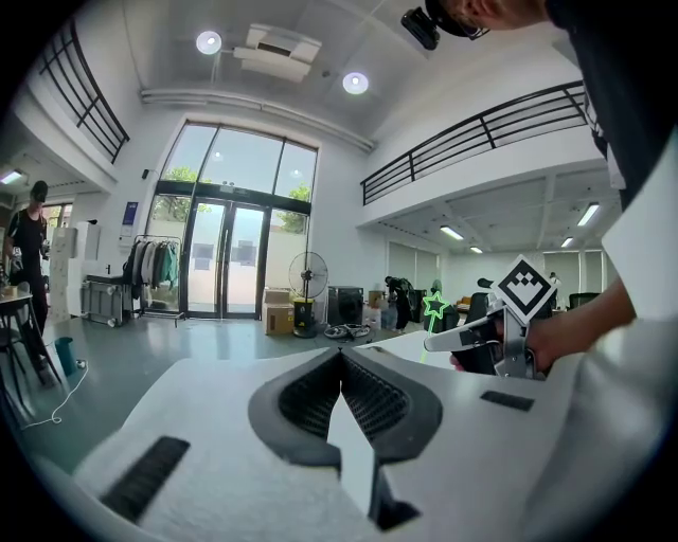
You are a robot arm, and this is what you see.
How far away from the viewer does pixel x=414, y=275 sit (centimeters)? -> Its depth is about 570.1 centimeters.
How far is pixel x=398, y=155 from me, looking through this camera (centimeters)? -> Approximately 338.5 centimeters.
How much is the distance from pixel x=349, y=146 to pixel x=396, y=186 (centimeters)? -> 228.4 centimeters or so.
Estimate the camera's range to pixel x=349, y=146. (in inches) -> I'd estimate 168.2 inches.
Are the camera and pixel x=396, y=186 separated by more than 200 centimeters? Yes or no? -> Yes.
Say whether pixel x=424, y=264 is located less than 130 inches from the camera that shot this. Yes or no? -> No.
